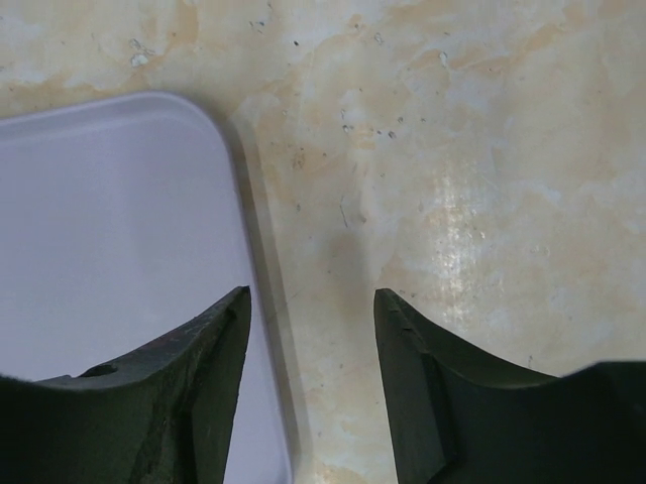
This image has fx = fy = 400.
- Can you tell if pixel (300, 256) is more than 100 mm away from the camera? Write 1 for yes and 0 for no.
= 1
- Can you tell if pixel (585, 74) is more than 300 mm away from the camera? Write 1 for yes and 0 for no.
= 0
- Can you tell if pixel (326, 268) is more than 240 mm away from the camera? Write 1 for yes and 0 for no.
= 0
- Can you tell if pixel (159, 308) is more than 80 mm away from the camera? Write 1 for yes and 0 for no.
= 1
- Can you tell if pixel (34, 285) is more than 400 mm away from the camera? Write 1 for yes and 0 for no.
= 0
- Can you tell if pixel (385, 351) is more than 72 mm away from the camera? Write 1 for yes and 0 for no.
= 1
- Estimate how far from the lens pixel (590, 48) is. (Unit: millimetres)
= 169
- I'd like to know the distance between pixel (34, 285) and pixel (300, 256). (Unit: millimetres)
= 138
